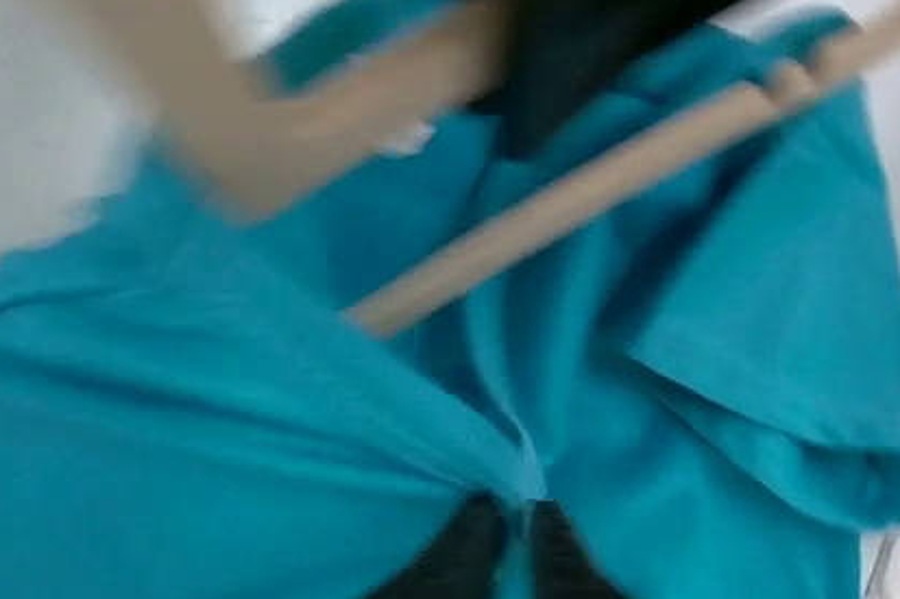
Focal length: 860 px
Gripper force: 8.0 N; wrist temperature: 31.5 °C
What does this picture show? A dark gripper pinches a teal garment, with a blurry light-wood hanger and another dark object near the top of the view.
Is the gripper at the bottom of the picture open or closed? The gripper is closed, pinching the fabric between its dark fingertips.
Estimate the straight-line distance from the gripper tips to the t-shirt @ (166, 478). 9.7 centimeters
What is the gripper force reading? 8.0 N
